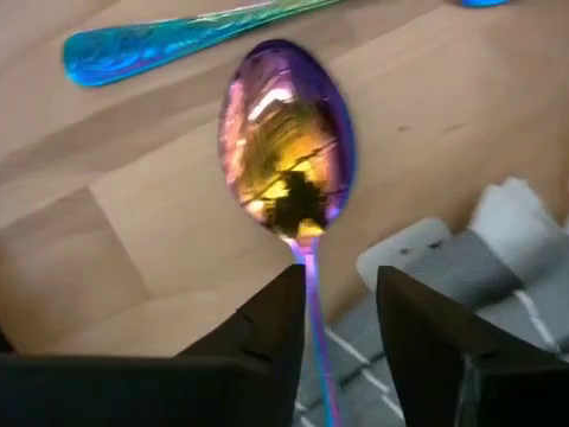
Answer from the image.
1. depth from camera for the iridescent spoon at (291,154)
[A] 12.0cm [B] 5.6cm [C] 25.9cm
[A]
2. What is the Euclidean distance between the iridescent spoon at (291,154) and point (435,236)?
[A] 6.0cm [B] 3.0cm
[A]
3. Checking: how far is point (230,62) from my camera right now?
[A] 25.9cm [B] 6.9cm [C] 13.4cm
[C]
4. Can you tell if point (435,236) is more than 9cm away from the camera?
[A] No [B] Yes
[B]
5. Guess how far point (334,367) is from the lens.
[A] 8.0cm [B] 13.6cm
[B]
